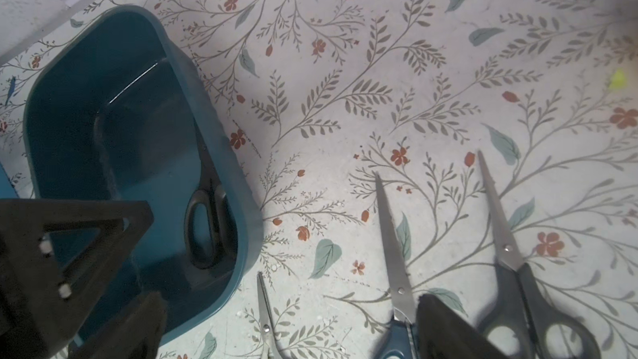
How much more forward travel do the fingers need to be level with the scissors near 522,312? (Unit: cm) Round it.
5 cm
